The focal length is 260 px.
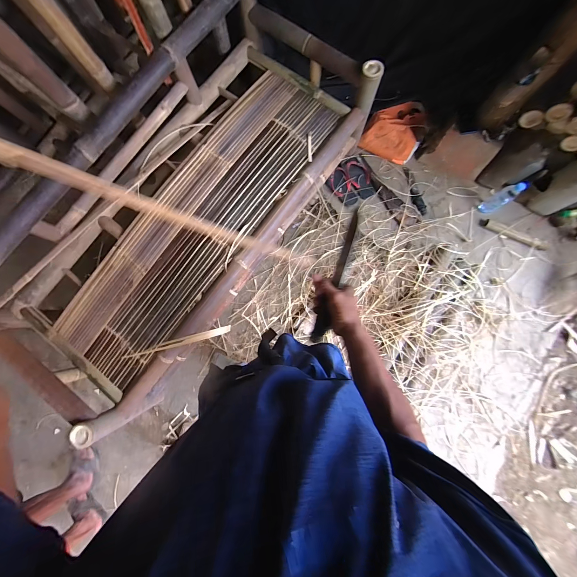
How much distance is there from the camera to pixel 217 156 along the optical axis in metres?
1.064

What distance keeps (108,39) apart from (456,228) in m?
1.907

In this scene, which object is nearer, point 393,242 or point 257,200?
point 257,200

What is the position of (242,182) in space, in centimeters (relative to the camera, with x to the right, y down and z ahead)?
(-19.0, -43.5, 105.5)

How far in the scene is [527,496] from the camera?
1.064m

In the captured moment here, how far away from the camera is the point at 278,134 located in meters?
1.071

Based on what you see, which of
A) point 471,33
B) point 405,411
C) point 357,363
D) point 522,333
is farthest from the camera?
point 522,333

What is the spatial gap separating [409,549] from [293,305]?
112.1cm

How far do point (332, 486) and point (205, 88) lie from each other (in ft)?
4.603

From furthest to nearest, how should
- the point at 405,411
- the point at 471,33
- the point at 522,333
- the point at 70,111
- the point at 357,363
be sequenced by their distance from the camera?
the point at 522,333 → the point at 471,33 → the point at 70,111 → the point at 357,363 → the point at 405,411

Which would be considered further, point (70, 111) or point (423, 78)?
point (423, 78)

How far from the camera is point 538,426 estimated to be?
1103 millimetres

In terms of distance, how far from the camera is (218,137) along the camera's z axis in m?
1.075

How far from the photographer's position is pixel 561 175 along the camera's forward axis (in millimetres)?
1279

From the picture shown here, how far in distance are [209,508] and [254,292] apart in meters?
1.168

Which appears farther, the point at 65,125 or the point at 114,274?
the point at 65,125

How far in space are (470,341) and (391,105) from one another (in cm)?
116.4

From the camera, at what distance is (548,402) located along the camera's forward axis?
3.604 feet

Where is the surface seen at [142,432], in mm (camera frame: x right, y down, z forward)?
(-717, 709, 1270)

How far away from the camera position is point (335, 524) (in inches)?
6.92

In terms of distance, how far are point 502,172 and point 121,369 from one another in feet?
6.260

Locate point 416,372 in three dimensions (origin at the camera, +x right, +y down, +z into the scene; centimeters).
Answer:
(55.4, 36.3, 111.6)

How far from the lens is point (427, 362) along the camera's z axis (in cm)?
110.5
